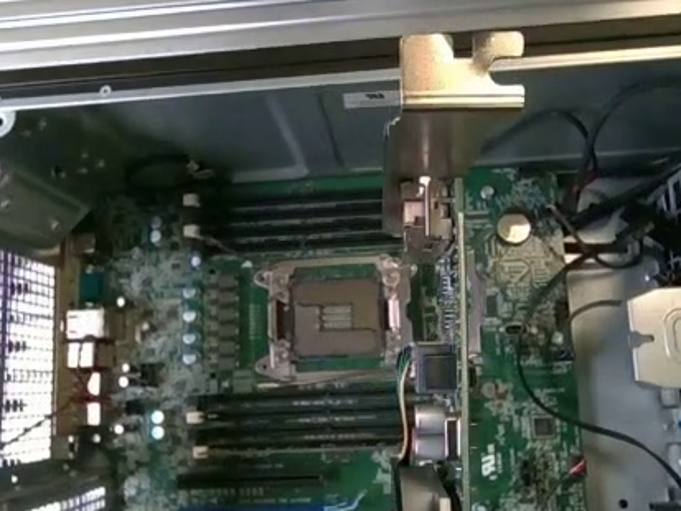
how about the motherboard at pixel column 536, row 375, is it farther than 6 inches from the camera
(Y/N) Y.
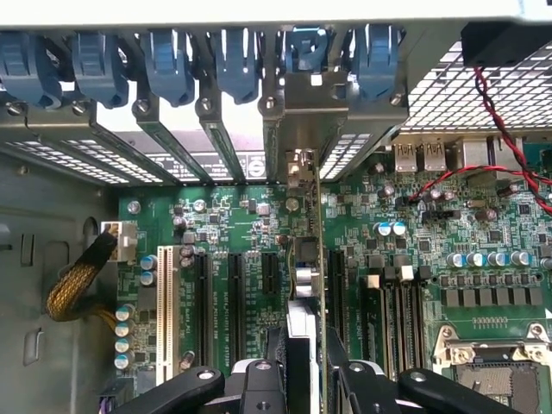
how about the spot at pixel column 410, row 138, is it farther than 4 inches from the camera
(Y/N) Y.
